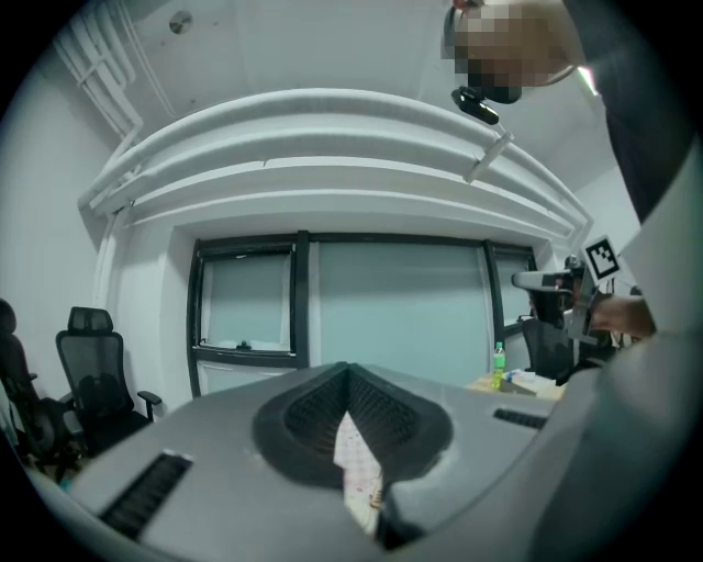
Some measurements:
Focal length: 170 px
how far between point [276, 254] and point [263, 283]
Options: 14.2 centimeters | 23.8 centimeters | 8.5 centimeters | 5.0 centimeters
23.8 centimeters
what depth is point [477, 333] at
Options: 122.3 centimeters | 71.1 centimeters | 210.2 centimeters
122.3 centimeters
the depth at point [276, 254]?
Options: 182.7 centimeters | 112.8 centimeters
112.8 centimeters
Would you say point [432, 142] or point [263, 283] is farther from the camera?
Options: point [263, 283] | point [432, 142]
point [263, 283]
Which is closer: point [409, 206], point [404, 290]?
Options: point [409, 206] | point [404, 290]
point [409, 206]
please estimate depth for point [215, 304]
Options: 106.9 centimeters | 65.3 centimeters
106.9 centimeters
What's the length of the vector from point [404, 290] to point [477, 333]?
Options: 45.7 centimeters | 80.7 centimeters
80.7 centimeters
